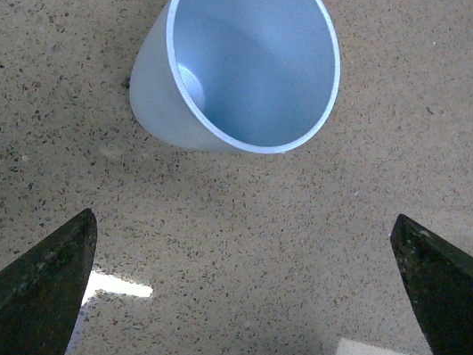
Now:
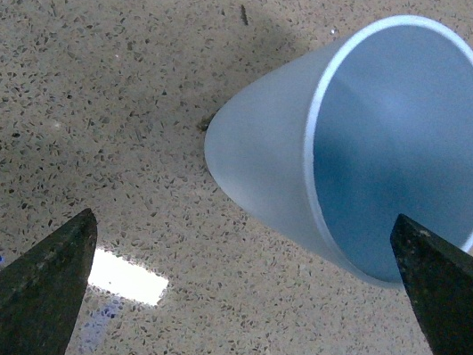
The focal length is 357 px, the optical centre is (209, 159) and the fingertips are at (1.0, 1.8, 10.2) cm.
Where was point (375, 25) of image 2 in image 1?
out of view
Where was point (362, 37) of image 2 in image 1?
out of view
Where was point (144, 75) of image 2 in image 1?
[68, 44]
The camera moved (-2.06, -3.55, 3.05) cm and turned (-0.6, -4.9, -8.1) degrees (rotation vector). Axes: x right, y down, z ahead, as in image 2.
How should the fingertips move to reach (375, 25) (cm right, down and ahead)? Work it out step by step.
In image 1: out of view, so can't triangulate
Depth by eye ≈ 9.1 cm
Right of the camera = (x - centre x) · depth / focal length = (375 - 209) · 9.1 / 357 = 4.2 cm
Down from the camera = (y - centre y) · depth / focal length = (25 - 159) · 9.1 / 357 = -3.4 cm
From the fingertips = (right, down, depth) - fingertips = (4.2, -3.4, 9.1) - (1.0, 1.8, 10.2) = (3.2, -5.2, -1.1) cm
Would the fingertips close on that exact spot? no
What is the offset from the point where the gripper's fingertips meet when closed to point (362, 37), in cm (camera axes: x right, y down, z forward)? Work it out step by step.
In image 1: out of view, so can't triangulate
Depth by eye ≈ 9.0 cm
Right of the camera = (x - centre x) · depth / focal length = (362 - 209) · 9.0 / 357 = 3.9 cm
Down from the camera = (y - centre y) · depth / focal length = (37 - 159) · 9.0 / 357 = -3.1 cm
From the fingertips = (right, down, depth) - fingertips = (3.9, -3.1, 9.0) - (1.0, 1.8, 10.2) = (2.9, -4.9, -1.2) cm
Would the fingertips close on that exact spot? no
